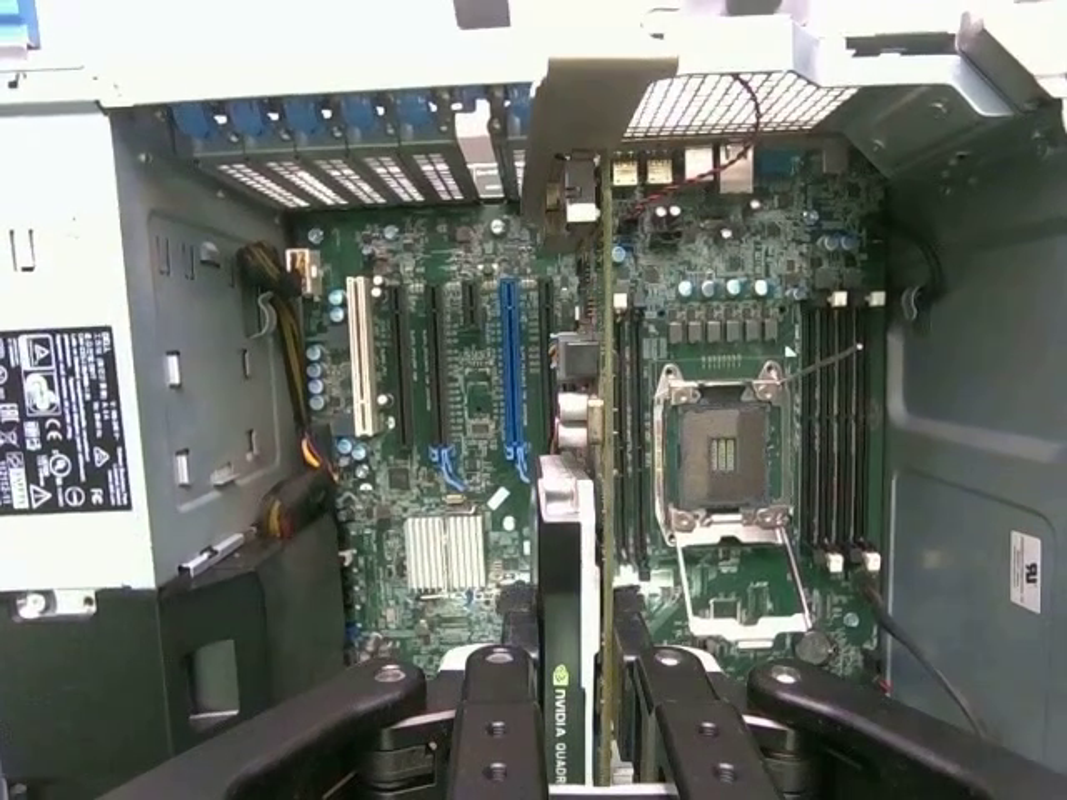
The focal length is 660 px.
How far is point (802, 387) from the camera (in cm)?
36.5
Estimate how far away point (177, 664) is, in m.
0.239
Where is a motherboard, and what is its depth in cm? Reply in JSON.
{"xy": [454, 337], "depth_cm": 36.6}
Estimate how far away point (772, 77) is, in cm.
25.0
